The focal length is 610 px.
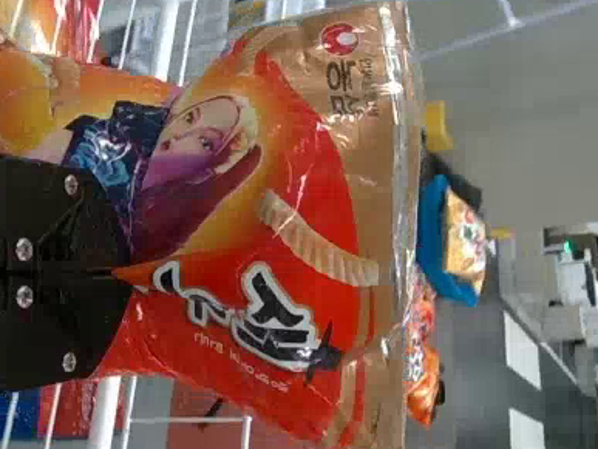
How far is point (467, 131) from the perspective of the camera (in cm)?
152.4

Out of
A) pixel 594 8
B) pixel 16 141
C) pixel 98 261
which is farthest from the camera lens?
pixel 594 8

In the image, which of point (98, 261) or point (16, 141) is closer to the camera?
point (98, 261)

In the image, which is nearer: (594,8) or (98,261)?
(98,261)

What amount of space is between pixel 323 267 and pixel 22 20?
255mm

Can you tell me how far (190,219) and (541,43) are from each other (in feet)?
4.63

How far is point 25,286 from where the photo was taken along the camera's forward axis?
0.14 metres

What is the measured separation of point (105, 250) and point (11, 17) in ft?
0.77

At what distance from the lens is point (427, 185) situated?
139.6cm

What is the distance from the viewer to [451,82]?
1.52 meters

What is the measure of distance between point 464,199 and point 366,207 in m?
1.32

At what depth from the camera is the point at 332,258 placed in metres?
0.20

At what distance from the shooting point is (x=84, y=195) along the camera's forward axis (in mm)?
163

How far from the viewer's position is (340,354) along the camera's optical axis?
194mm

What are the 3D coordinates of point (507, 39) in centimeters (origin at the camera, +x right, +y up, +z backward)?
(49.5, 44.0, -144.9)

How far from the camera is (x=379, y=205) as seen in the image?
204mm

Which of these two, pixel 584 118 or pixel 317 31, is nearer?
pixel 317 31

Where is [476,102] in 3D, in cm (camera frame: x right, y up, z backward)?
(43.4, 29.8, -148.8)

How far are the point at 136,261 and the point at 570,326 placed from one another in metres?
7.18

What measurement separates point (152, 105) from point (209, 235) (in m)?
0.08

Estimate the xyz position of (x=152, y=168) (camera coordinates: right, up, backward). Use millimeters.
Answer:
(-50, 19, -212)

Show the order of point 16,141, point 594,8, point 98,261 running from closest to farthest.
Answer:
point 98,261 → point 16,141 → point 594,8

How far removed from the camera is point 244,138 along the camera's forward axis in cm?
20.6
